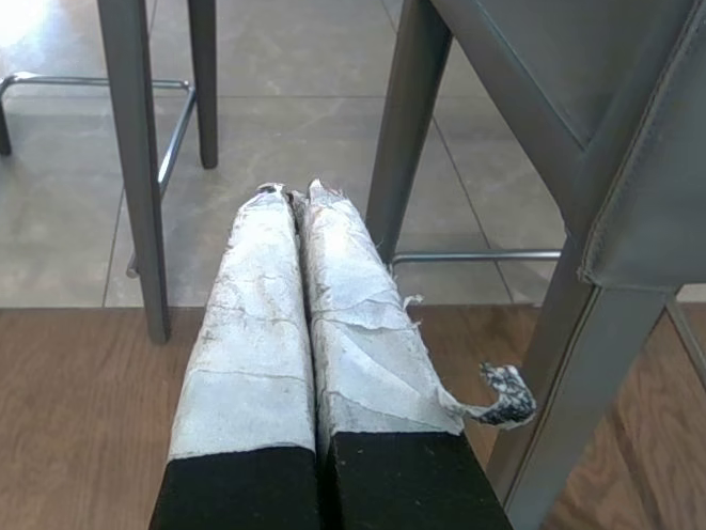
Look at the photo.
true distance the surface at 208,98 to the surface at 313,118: 0.31 meters.
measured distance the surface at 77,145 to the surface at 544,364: 1.05 meters.
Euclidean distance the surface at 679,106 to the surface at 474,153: 1.07 meters.
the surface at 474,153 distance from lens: 1.33 meters.
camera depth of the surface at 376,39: 1.65 meters.
